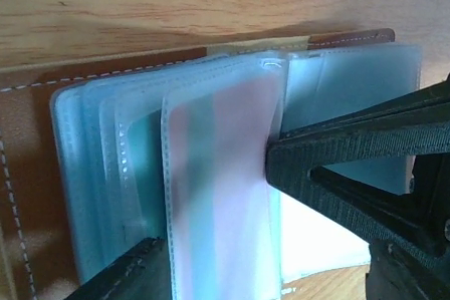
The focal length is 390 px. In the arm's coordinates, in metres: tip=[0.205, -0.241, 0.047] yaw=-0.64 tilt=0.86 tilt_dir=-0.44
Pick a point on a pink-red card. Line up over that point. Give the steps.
Pink-red card: at (219, 185)
Where the gripper would land: (206, 225)
Gap right in the picture ≈ 0.007 m
Gap up in the picture ≈ 0.009 m
Picture right, in the arm's axes = (cos(yaw), sin(yaw)) = (cos(-0.64), sin(-0.64)) = (0.802, -0.597)
Picture up, in the arm's axes = (-sin(yaw), cos(yaw)) = (0.597, 0.802)
Move = gap right × picture right + gap up × picture up = 0.007 × (0.802, -0.597) + 0.009 × (0.597, 0.802) = (0.011, 0.003) m
Target = tip + move = (0.205, -0.241) + (0.011, 0.003) = (0.216, -0.238) m
Length of the move = √(0.011² + 0.003²) = 0.011 m
Lined up before the move (within 0.02 m)? 0.011 < 0.02, so yes
